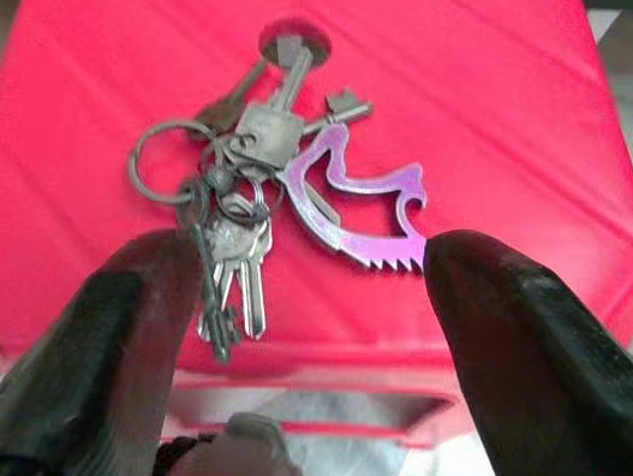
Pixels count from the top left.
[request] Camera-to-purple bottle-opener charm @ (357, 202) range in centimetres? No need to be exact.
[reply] Somewhere near 16 centimeters.
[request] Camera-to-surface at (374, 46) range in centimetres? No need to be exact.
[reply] Somewhere near 19 centimeters.
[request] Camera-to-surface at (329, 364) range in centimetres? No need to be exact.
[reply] Somewhere near 15 centimeters.
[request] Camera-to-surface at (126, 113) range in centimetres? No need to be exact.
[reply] Somewhere near 18 centimeters.
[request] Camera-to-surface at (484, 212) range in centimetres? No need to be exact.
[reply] Somewhere near 16 centimeters.
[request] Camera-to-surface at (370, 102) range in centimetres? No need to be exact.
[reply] Somewhere near 17 centimeters.
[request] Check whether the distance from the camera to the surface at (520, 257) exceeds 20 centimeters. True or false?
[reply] false
